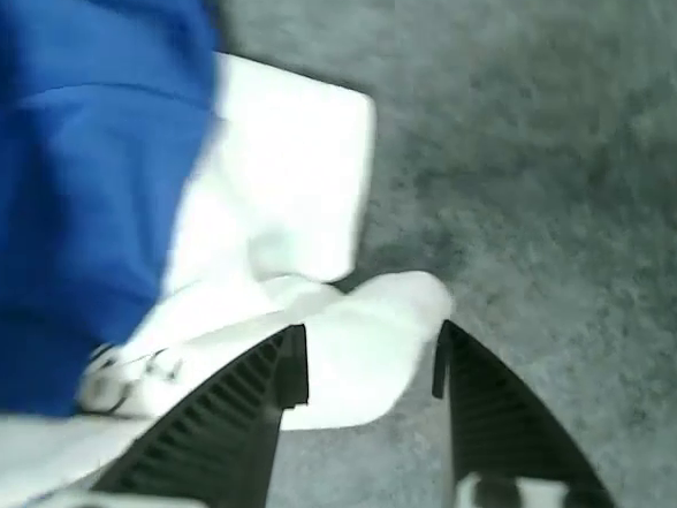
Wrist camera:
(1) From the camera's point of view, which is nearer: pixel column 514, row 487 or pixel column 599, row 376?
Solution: pixel column 514, row 487
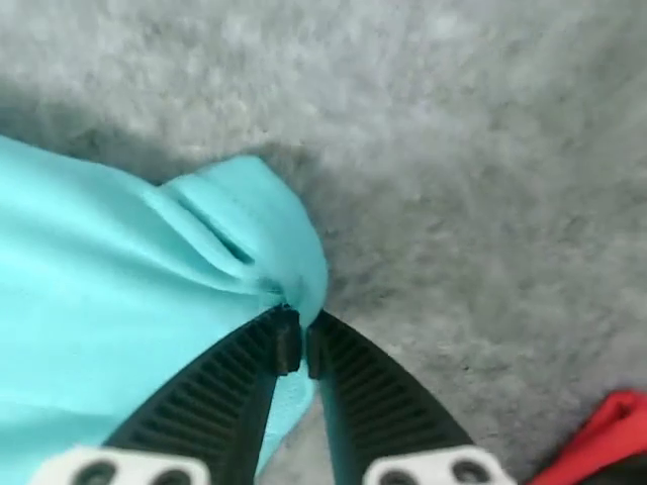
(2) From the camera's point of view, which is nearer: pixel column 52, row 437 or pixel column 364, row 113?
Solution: pixel column 364, row 113
